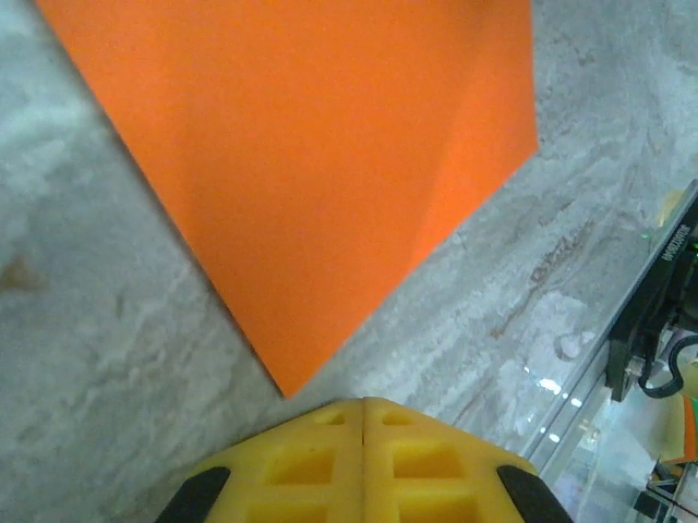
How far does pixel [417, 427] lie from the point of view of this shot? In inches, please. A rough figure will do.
3 in
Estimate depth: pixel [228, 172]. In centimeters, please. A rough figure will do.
6 cm
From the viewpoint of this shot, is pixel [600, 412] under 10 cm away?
nope
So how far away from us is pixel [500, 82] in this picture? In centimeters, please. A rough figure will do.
10 cm
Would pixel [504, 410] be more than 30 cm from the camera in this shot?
nope
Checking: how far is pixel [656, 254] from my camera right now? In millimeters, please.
281 mm
